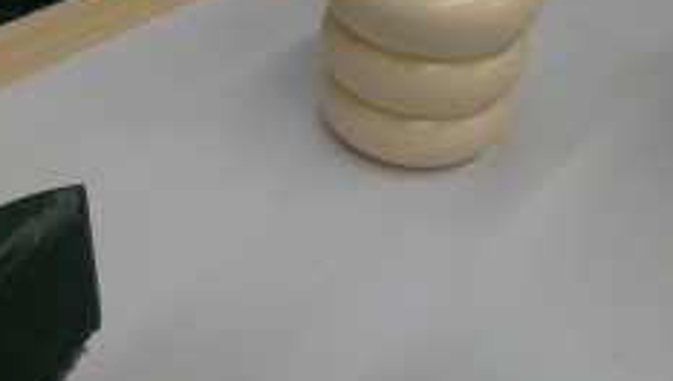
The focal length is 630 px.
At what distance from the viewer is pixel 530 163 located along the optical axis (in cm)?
32.9

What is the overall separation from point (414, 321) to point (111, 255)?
0.434 feet

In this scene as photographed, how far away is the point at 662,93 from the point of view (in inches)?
14.89

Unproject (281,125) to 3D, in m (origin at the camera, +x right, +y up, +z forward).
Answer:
(-0.029, 0.035, 0.339)

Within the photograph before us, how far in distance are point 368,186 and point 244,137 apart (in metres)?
0.072

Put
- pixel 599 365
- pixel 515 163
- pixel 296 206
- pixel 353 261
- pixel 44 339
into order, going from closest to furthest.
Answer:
1. pixel 44 339
2. pixel 599 365
3. pixel 353 261
4. pixel 296 206
5. pixel 515 163

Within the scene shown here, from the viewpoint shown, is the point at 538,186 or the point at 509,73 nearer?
the point at 509,73

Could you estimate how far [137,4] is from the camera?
464 millimetres

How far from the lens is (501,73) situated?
0.285m

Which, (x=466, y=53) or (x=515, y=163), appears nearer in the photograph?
(x=466, y=53)

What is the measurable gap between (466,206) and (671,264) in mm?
96

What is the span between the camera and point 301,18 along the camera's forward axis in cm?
41.7

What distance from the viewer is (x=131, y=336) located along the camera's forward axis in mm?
247

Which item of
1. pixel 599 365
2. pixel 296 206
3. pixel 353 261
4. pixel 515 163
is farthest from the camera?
pixel 515 163

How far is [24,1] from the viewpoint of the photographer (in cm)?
173.6

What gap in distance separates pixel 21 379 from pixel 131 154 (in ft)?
0.855

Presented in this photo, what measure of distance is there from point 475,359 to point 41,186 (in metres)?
0.213

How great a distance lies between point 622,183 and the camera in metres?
0.321

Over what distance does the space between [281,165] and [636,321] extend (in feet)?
0.578

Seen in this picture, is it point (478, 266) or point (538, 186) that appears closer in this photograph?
point (478, 266)

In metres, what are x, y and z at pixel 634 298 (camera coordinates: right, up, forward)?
(0.129, -0.047, 0.271)

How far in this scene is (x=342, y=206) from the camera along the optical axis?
0.300 m

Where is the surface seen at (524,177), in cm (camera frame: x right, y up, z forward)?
(9.6, 0.7, 32.0)
